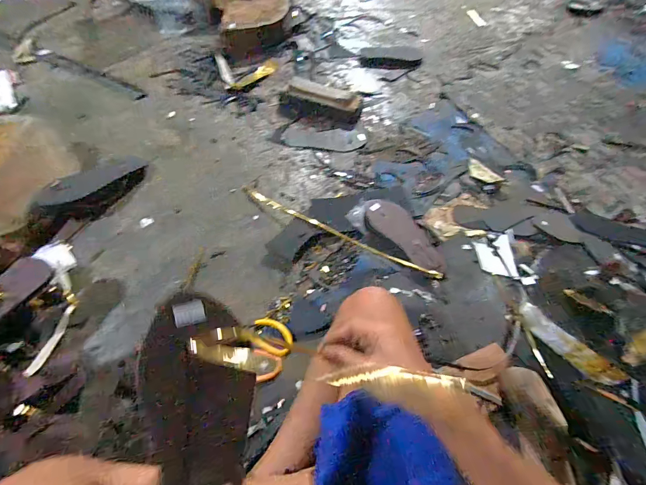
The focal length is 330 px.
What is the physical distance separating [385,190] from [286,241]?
0.277 m

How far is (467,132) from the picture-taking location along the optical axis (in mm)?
981

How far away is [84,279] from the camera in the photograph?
66.5cm

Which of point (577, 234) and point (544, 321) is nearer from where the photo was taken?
point (544, 321)

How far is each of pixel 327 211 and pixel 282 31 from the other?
2.505 ft

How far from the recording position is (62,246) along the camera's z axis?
2.177ft

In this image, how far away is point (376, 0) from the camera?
1.347 meters

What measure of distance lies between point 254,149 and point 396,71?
0.572m

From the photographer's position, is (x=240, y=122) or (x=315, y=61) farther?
(x=315, y=61)

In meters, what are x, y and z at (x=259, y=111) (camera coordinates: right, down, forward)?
(-0.196, -0.402, 1.011)

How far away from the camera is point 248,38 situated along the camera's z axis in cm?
113.0

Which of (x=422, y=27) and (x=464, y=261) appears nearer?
(x=464, y=261)

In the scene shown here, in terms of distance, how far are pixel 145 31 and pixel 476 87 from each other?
1165mm

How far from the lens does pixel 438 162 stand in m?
0.923

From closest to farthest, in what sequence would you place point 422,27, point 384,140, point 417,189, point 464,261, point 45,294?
1. point 45,294
2. point 464,261
3. point 417,189
4. point 384,140
5. point 422,27

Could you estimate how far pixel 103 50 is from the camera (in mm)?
1092

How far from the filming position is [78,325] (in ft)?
2.054

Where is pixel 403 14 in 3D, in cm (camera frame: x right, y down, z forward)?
(32.4, -91.9, 133.1)

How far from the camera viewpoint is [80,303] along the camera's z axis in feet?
2.111

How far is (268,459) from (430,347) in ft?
1.125

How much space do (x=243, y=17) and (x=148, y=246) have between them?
866 mm

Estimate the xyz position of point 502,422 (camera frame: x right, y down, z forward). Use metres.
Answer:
(0.311, 0.311, 0.572)

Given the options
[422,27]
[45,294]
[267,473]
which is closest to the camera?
[267,473]
